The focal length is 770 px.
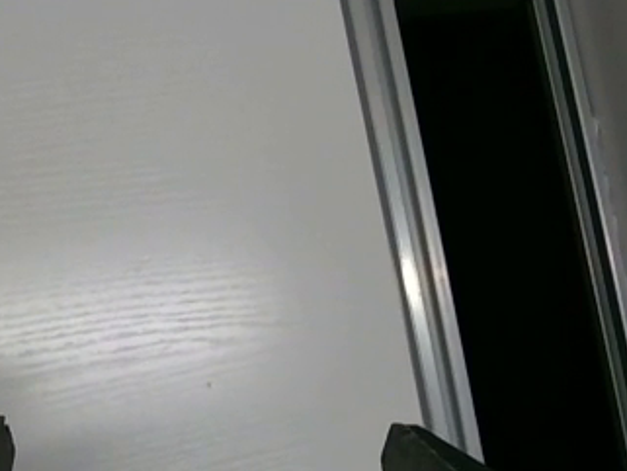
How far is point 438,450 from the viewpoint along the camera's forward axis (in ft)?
0.402

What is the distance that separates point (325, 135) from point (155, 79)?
0.098 m

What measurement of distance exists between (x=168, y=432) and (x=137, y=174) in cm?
13.2

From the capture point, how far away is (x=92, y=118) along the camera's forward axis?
0.387 meters

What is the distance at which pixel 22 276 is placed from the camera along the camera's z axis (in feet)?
1.176

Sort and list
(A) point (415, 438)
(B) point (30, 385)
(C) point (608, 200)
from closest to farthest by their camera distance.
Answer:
(A) point (415, 438), (B) point (30, 385), (C) point (608, 200)

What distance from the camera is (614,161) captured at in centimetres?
57.4

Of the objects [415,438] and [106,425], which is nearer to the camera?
[415,438]

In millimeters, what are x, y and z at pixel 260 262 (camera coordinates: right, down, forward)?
(-28, 15, 409)

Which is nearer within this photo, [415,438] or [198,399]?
[415,438]

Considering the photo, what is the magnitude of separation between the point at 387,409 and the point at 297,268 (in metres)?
0.092

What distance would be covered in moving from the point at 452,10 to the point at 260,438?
1.061 feet

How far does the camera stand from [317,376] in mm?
411

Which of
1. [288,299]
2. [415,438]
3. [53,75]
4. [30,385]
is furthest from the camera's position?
[288,299]

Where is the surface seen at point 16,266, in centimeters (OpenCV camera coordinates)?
(-14.3, 1.4, 35.8)

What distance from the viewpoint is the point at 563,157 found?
0.578m

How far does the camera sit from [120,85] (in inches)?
15.57

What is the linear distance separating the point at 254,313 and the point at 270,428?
0.061 m

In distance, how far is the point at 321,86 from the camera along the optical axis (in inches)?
17.38

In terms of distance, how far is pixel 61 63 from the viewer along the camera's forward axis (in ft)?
1.264

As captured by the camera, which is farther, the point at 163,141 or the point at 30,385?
the point at 163,141

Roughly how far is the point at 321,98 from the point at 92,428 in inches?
8.56

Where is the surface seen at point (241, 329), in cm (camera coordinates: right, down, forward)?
(-3.8, 4.9, 39.9)
